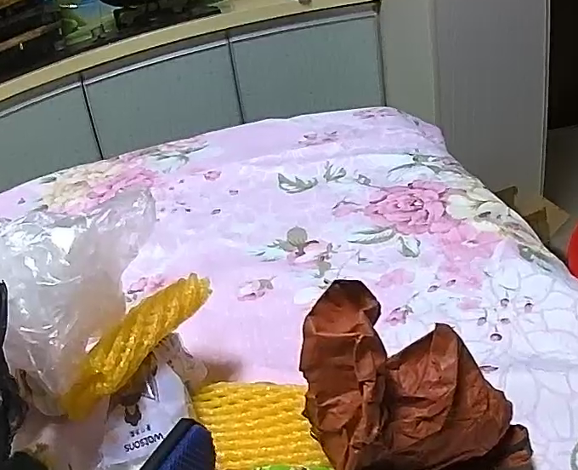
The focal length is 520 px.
1. How far into the scene is the surface at x=77, y=161, counting from the camera?
About 1.213 m.
2. distance from camera to the surface at x=114, y=199?
About 0.232 m.
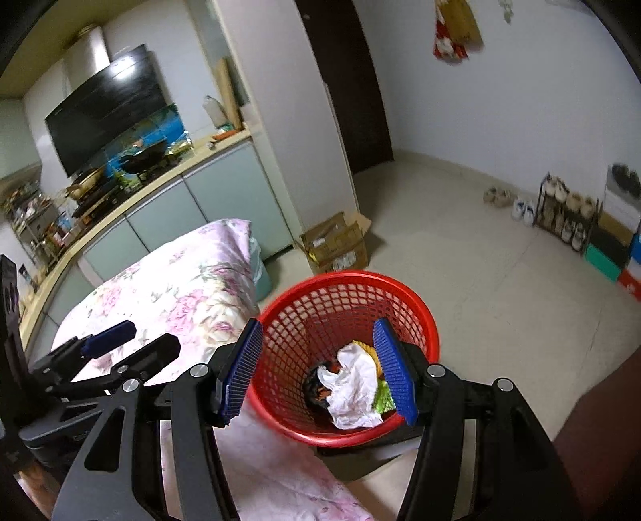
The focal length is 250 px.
3. How far into the scene is the surface at x=213, y=398, counting from the camera?
About 0.067 m.
4. distance from camera to the surface at x=251, y=345?
About 0.100 m.
